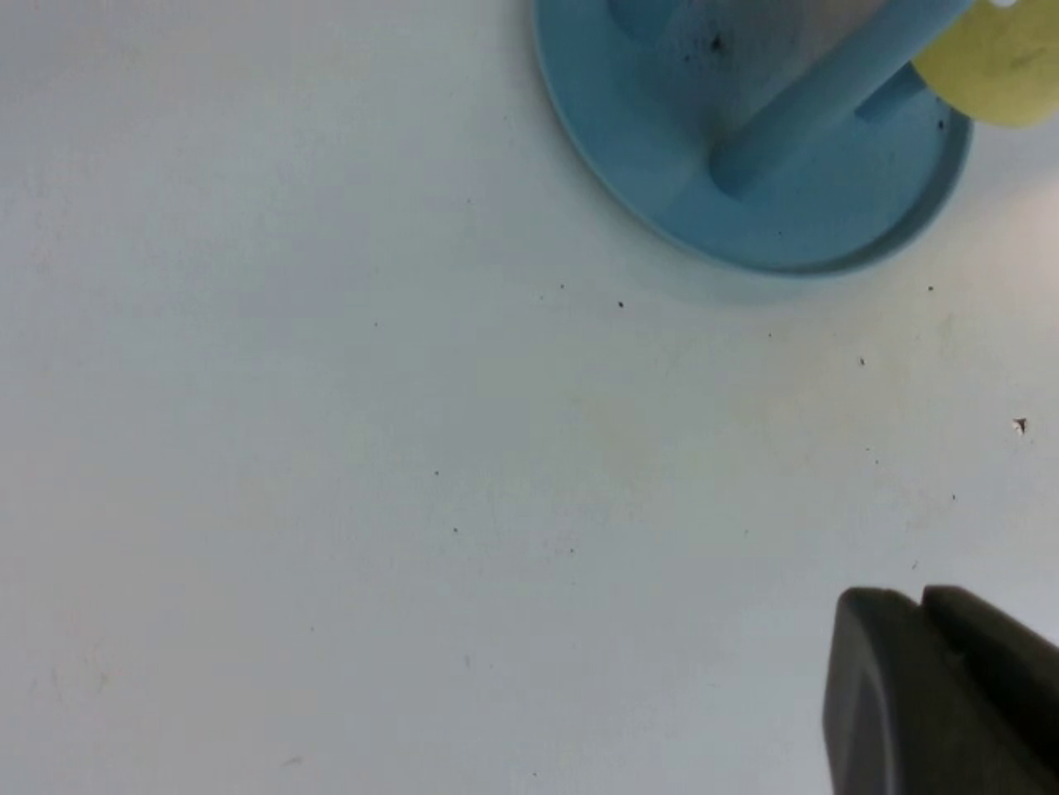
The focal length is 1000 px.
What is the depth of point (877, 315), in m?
0.405
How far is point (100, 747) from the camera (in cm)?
29.7
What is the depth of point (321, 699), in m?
0.317
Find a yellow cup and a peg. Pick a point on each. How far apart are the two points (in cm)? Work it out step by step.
Yellow cup: at (1000, 65), depth ≈ 32.5 cm
Peg: at (828, 100), depth ≈ 32.9 cm
Difference across the image ≈ 5.5 cm
Depth difference = 32.9 − 32.5 = 0.4 cm
Total distance = √(difference across the image² + depth difference²) = √(5.5² + 0.4²) = 5.5 cm
